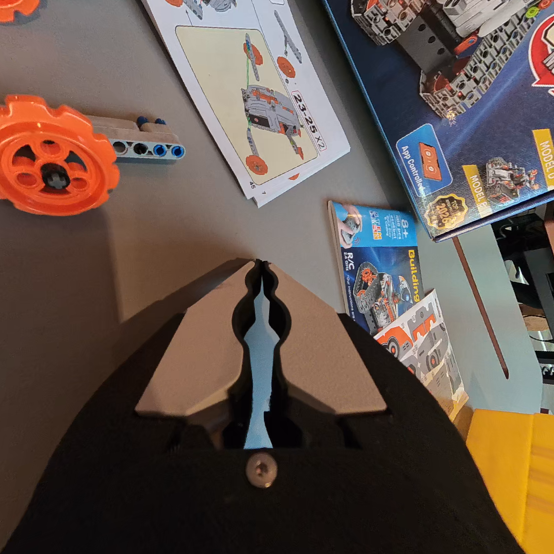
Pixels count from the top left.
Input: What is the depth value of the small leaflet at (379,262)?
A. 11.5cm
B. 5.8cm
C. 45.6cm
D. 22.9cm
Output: D
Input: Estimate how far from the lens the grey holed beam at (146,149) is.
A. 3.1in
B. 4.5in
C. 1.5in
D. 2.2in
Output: B
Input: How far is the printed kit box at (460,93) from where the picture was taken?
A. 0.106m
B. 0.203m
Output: B
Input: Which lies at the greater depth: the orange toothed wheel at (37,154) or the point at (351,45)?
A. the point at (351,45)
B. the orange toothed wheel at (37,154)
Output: A
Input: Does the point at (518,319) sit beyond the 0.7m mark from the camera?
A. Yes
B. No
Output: B
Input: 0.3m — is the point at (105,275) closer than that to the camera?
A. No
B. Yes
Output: B
